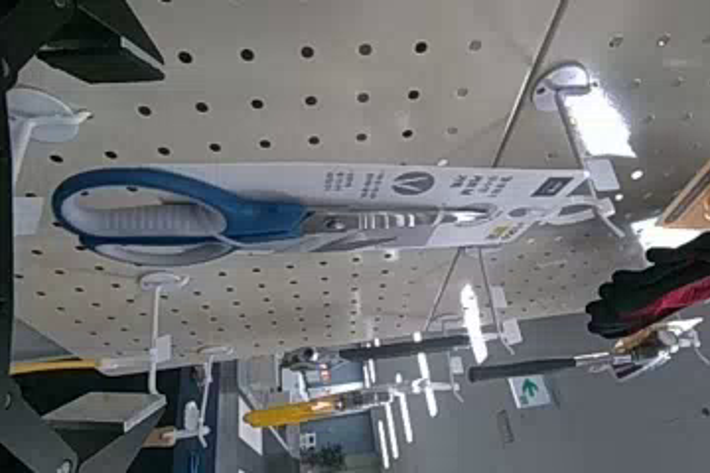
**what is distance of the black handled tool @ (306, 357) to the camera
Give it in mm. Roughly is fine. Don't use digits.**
Three hundred nineteen millimetres.

